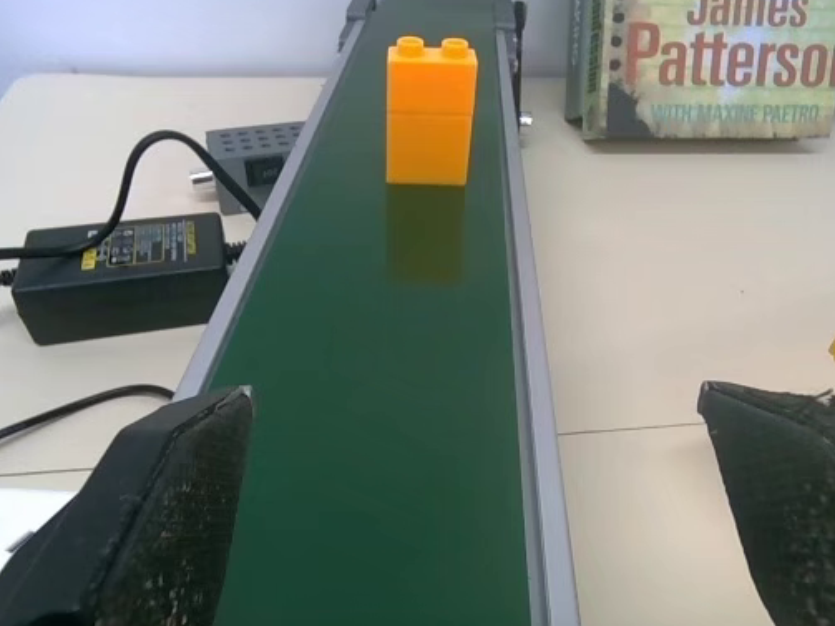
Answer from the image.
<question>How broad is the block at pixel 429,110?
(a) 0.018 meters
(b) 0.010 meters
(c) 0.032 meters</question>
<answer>c</answer>
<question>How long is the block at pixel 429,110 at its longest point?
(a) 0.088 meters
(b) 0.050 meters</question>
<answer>b</answer>
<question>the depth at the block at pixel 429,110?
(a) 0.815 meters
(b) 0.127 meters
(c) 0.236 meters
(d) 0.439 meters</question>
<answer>c</answer>
